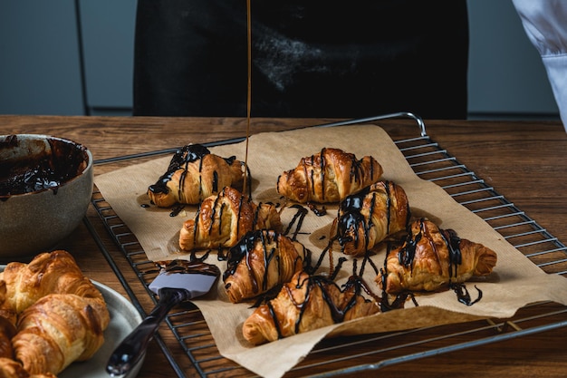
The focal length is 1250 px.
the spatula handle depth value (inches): 40.7
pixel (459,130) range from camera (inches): 62.4
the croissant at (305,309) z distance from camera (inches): 43.6
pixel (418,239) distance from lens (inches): 47.7
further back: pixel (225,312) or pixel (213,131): pixel (213,131)
